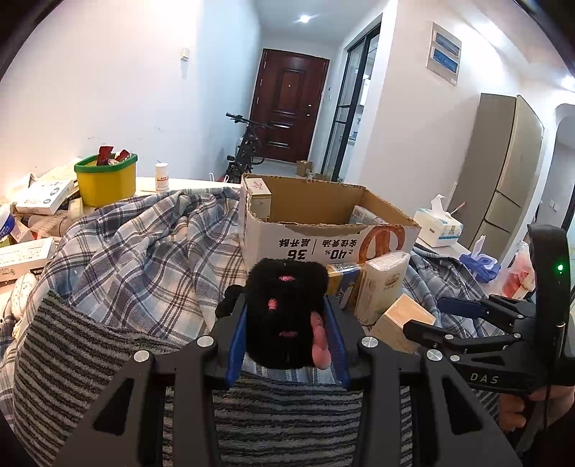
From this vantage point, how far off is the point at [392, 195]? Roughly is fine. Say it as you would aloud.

One hundred fifty-eight centimetres

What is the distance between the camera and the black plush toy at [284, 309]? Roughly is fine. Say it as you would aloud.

Eleven centimetres

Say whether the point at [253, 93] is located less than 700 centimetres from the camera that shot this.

Yes

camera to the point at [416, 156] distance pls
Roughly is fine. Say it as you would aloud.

One hundred forty centimetres

